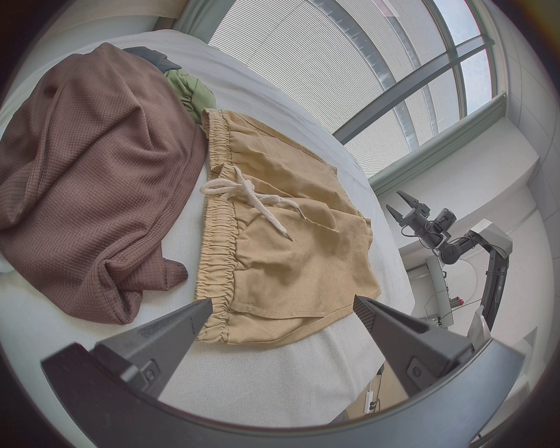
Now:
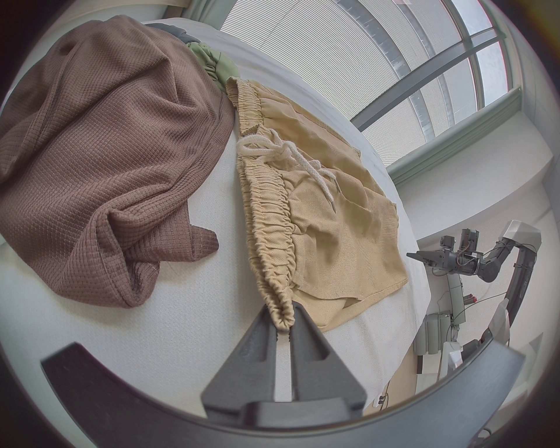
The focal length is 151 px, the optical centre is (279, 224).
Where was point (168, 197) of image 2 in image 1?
[145, 244]
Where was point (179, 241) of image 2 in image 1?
[155, 277]
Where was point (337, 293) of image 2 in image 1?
[291, 313]
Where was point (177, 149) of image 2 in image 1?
[153, 192]
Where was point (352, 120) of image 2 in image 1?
[335, 132]
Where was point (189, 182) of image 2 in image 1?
[161, 226]
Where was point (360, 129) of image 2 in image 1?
[343, 142]
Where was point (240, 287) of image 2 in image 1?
hidden
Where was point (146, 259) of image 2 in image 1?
[132, 289]
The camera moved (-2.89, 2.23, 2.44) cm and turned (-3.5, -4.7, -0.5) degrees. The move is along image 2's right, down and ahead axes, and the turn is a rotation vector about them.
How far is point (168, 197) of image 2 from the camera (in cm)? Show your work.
Match in image 1: (145, 244)
Lens distortion: too large to triangulate
Depth ≈ 7.2 cm
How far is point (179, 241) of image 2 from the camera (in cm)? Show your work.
Match in image 1: (155, 277)
Lens distortion: too large to triangulate
Depth ≈ 7.2 cm
